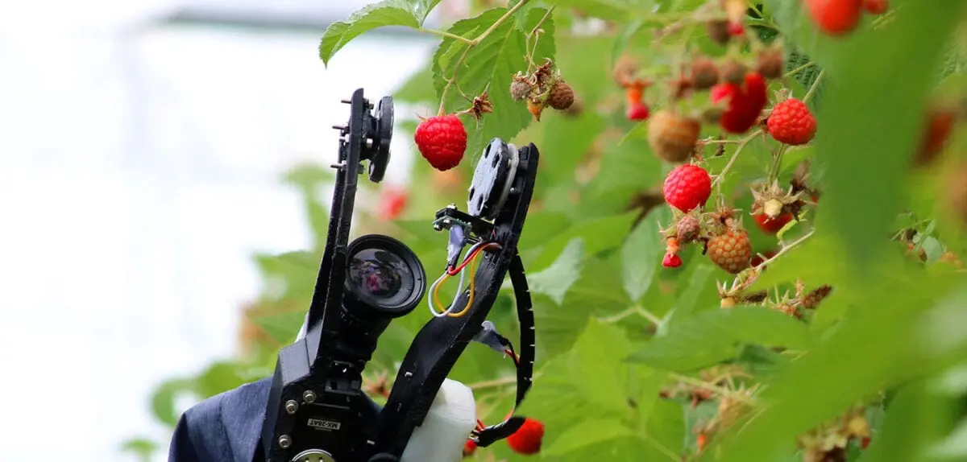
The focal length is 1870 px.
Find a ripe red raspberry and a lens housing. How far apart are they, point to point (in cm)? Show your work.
Ripe red raspberry: at (740, 102), depth ≈ 63.3 cm
Lens housing: at (382, 278), depth ≈ 69.9 cm
Offset across the image ≈ 13.9 cm
Depth offset = 69.9 - 63.3 = 6.6 cm
Straight-line distance = √(offset across the image² + depth offset²) = √(13.9² + 6.6²) = 15.4 cm
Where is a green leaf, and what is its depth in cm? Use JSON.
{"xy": [721, 337], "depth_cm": 69.7}
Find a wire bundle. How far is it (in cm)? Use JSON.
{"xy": [459, 287], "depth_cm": 69.7}
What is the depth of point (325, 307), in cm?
67.6
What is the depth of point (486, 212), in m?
0.692
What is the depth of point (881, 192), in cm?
42.2
